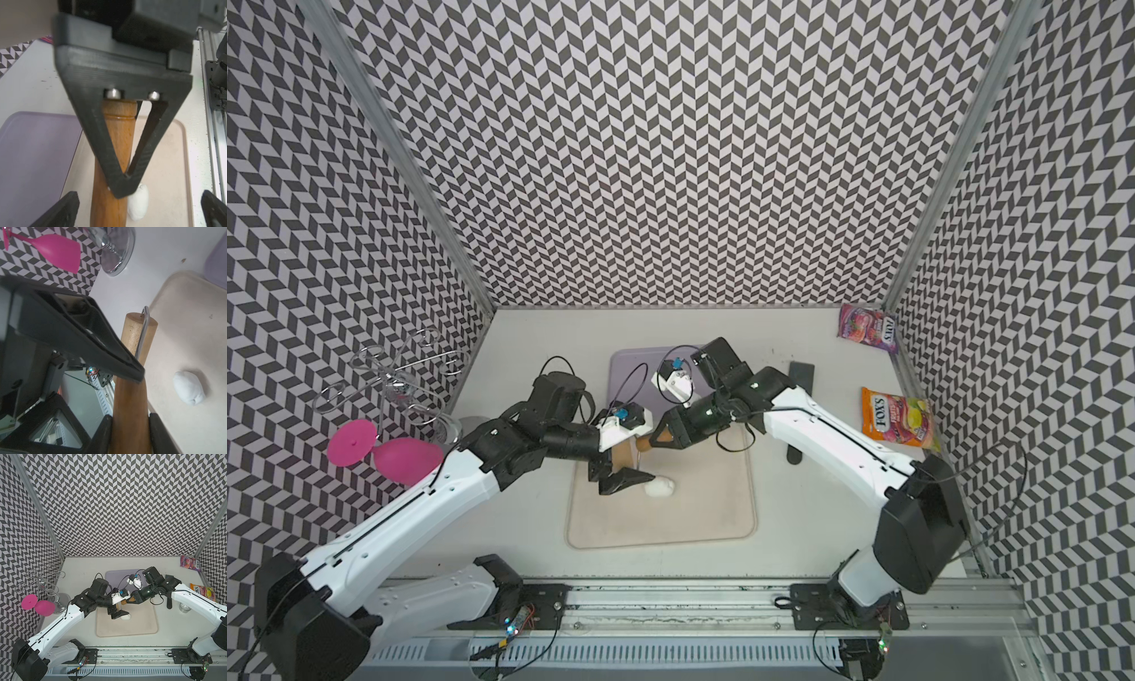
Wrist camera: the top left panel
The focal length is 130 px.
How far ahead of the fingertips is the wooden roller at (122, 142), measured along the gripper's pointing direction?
6 mm

